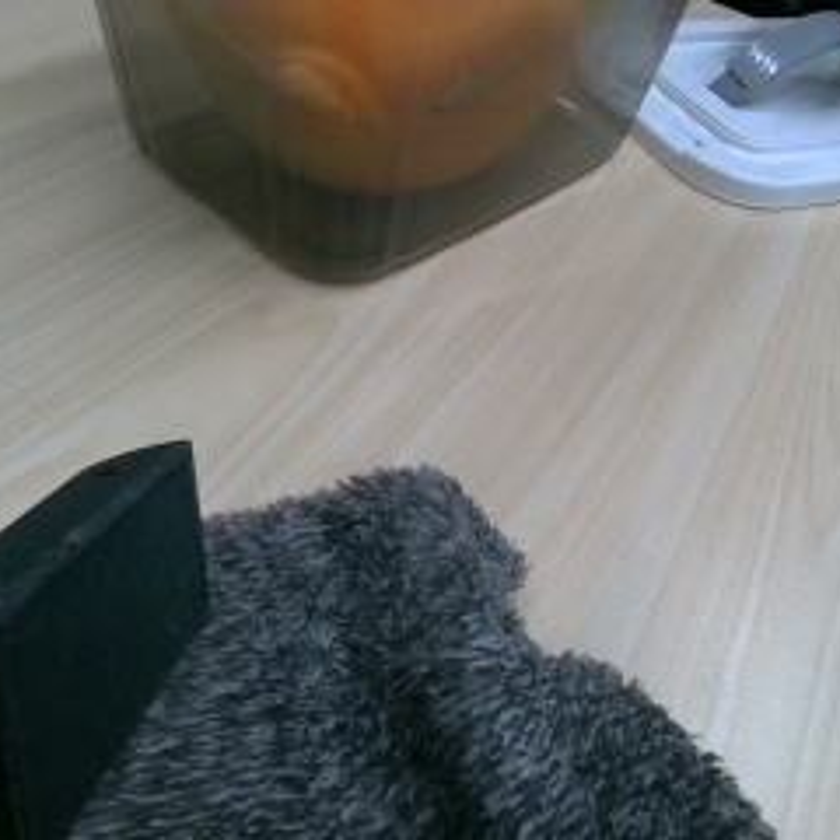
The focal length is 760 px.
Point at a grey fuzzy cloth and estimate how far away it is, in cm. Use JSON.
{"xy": [365, 712], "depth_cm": 15.2}
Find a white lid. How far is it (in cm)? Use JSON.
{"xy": [817, 141], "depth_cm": 38.0}
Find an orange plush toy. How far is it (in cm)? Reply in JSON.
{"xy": [386, 92], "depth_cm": 21.2}
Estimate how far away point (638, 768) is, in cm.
12.5
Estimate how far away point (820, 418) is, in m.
0.26
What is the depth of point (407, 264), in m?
0.27
